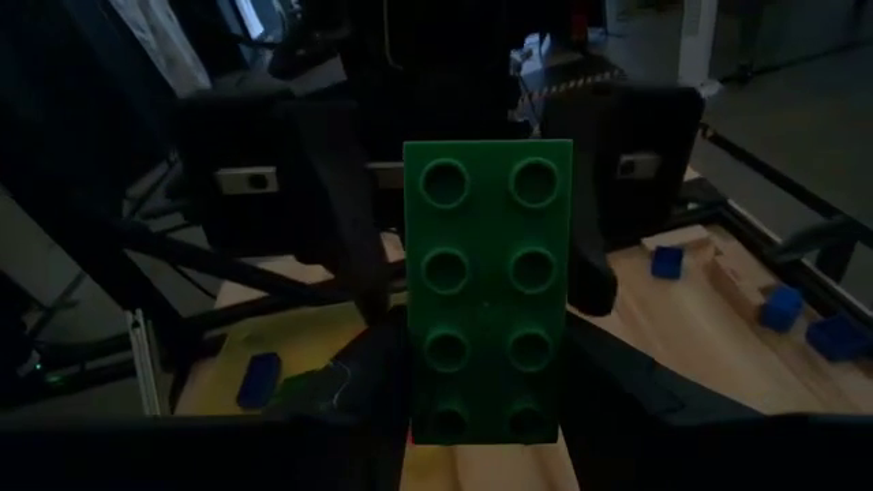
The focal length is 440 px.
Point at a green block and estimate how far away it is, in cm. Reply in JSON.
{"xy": [486, 188], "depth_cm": 8.7}
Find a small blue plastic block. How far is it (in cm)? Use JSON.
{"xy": [780, 311], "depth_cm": 42.2}
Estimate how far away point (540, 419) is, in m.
0.094
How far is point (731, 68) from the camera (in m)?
2.599
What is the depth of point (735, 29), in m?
2.486
